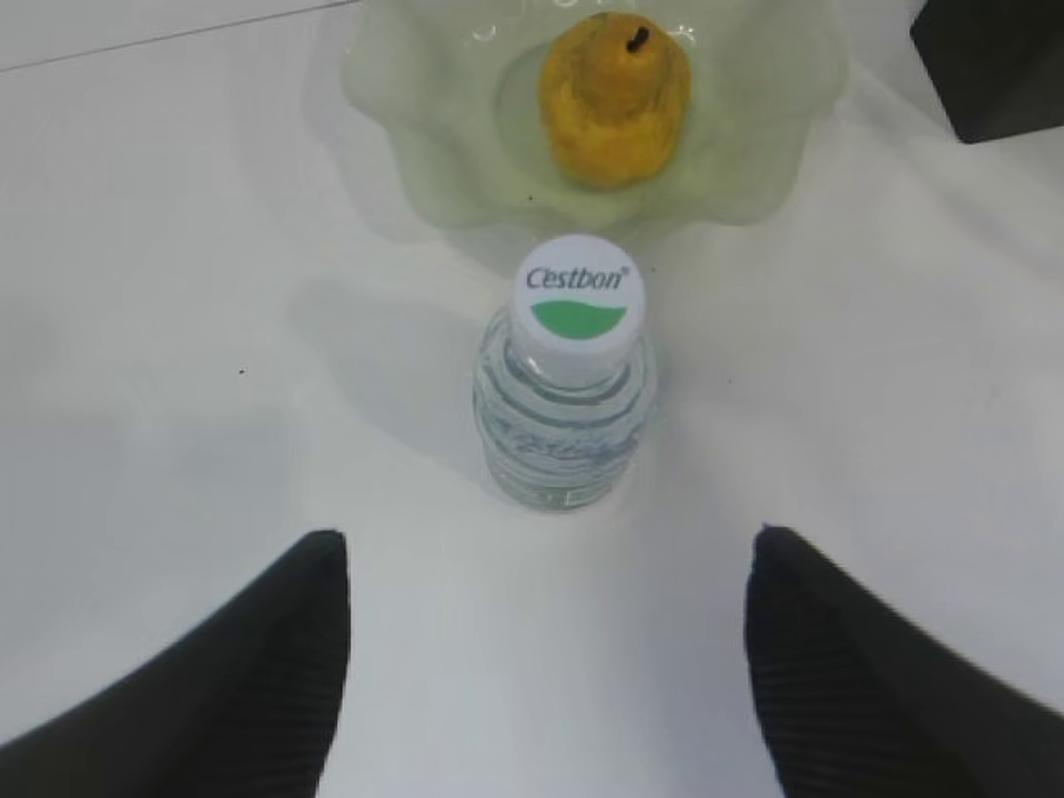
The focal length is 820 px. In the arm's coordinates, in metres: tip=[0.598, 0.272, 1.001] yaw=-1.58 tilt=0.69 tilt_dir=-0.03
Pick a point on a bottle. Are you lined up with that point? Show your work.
Bottle: pixel (567, 378)
Spot straight below the gripper: (530, 628)
Offset right in the image ≈ 0.006 m
Offset up in the image ≈ 0.053 m
Image right, in the arm's axes = (cos(yaw), sin(yaw)) = (cos(-1.58), sin(-1.58)) = (-0.009, -1.000)
Image up, in the arm's axes = (-sin(yaw), cos(yaw)) = (1.000, -0.009)
Move = offset right × image right + offset up × image up = 0.006 × (-0.009, -1.000) + 0.053 × (1.000, -0.009) = (0.053, -0.006) m
New position = tip + move = (0.598, 0.272) + (0.053, -0.006) = (0.651, 0.266) m
Distance to move = √(0.053² + (-0.006)²) = 0.053 m
Lined up (within 0.02 m)? 0.053 ≥ 0.02, so no
